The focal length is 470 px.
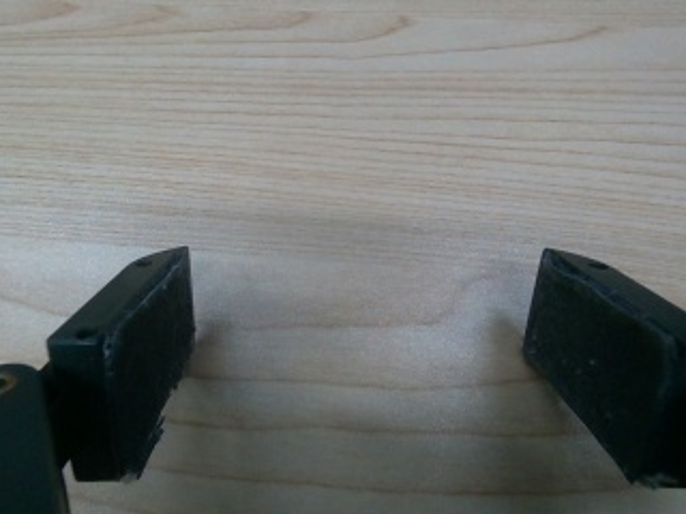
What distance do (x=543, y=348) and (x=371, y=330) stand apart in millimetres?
36

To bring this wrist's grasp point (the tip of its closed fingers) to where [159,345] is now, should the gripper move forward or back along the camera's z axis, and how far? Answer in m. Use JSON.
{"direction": "back", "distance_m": 0.041}

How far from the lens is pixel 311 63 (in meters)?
0.148

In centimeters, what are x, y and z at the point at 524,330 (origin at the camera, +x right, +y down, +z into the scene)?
(4.1, 1.7, 11.0)

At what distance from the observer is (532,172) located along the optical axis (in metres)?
0.131

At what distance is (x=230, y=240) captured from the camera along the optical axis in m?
0.117

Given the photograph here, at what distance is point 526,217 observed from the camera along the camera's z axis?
4.89 inches

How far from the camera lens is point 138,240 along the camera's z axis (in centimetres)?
11.5

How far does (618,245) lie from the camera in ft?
0.398

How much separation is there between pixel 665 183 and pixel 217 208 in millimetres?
121

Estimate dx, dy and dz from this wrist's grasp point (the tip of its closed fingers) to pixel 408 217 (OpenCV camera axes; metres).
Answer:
(0.015, -0.017, 0.010)

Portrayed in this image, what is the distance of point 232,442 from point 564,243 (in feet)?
0.305

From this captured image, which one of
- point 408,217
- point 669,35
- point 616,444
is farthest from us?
point 669,35

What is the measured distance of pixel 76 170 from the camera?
0.125 m

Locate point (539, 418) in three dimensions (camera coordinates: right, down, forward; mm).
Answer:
(41, 34, 101)

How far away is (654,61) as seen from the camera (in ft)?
0.507

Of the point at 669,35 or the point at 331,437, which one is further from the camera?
the point at 669,35

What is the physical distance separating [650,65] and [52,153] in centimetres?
18.5

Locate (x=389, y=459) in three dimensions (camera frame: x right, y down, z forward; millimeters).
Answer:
(9, 41, 95)

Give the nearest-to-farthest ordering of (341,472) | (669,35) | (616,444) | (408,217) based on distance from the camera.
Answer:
(616,444), (341,472), (408,217), (669,35)

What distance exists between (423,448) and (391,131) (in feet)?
0.280

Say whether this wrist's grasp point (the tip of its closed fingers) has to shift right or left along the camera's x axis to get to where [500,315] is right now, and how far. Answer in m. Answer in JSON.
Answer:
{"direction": "right", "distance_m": 0.035}

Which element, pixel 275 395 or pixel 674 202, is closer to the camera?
pixel 275 395

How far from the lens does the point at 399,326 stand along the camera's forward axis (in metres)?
0.108

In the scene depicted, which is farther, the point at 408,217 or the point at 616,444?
the point at 408,217

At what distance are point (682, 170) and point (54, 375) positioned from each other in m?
0.156

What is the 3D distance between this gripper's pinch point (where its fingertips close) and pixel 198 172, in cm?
5.3
